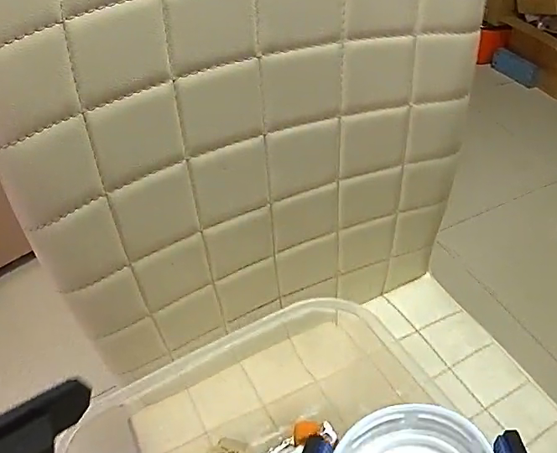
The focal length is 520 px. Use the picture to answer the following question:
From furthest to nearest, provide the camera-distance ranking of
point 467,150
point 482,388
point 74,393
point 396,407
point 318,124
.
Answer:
point 467,150, point 482,388, point 318,124, point 74,393, point 396,407

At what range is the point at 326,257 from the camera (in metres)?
0.51

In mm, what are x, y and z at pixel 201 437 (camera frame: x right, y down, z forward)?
(-72, 174, 412)

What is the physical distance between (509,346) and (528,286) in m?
0.20

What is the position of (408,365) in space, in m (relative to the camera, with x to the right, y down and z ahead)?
(0.090, 0.096, 0.342)

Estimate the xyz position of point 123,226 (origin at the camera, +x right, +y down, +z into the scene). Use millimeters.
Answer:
(-117, -3, 377)

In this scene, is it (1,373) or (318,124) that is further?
(1,373)

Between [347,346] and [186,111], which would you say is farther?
[347,346]

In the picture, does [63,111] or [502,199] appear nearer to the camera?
[63,111]

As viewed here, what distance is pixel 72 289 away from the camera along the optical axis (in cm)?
37.9

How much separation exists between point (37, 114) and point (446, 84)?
1.057ft

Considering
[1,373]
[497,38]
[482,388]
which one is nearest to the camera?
[482,388]

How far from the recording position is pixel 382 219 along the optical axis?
50.3 cm

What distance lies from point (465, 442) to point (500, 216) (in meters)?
1.39

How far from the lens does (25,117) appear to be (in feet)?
0.97

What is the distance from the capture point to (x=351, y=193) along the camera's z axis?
0.47 metres

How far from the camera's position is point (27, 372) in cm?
110.8

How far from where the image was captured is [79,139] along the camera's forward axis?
1.057 feet

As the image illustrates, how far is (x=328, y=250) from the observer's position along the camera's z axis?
0.50m

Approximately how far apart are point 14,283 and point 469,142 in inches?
58.49

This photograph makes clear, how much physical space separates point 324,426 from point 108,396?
8.24 inches

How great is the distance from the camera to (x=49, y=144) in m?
0.31

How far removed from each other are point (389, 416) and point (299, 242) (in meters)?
0.36
